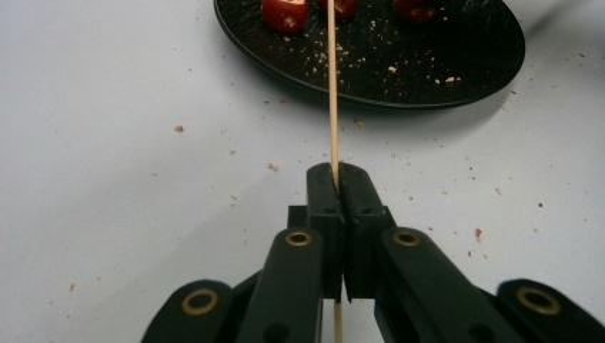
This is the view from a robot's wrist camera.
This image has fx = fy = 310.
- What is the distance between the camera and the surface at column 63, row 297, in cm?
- Looks like 11 centimetres.
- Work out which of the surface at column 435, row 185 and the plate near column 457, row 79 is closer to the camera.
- The nearer one is the surface at column 435, row 185.
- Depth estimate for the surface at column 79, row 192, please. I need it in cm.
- Approximately 14 centimetres.
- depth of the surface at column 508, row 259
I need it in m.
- It's roughly 0.14 metres from the lens.
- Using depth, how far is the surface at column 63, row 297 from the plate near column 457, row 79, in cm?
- roughly 22 centimetres
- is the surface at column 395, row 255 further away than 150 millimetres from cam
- no
